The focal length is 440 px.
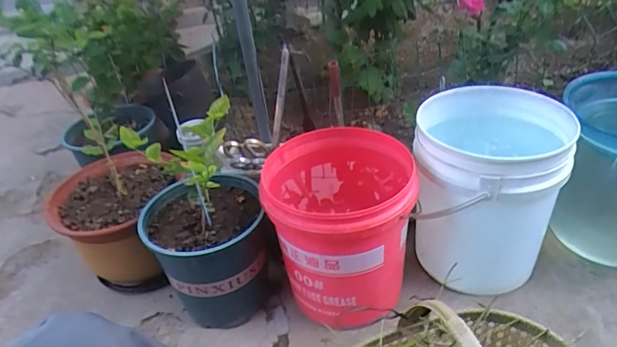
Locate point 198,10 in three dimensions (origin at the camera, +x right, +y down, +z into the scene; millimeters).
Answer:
(-578, -853, 2310)

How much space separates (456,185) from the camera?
817mm

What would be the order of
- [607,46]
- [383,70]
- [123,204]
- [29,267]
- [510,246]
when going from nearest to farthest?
[510,246]
[123,204]
[29,267]
[383,70]
[607,46]

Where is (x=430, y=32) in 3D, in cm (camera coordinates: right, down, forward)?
(53.8, -62.1, 194.6)

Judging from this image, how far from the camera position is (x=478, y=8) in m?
0.956

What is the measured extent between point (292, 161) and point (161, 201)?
0.300m

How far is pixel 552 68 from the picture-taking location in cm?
151.2

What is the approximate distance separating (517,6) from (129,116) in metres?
1.108

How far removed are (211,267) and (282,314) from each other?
23.7 centimetres

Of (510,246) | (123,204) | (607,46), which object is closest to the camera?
(510,246)

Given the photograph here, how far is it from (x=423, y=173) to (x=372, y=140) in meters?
0.124

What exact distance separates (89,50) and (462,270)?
4.119ft

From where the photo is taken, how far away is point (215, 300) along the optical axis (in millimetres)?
1038

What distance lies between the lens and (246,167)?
981mm

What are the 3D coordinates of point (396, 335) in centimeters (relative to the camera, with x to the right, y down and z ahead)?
(15.0, 27.8, 75.6)

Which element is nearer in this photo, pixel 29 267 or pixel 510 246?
pixel 510 246

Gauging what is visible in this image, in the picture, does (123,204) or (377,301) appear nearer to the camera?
(377,301)

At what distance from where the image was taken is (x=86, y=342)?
382 millimetres

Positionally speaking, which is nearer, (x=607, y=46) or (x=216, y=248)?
(x=216, y=248)

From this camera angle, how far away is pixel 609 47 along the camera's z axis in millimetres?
1702

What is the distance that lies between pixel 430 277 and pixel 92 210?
80.1 cm

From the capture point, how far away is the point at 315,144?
0.940 metres

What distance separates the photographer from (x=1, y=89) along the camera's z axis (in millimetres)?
2289
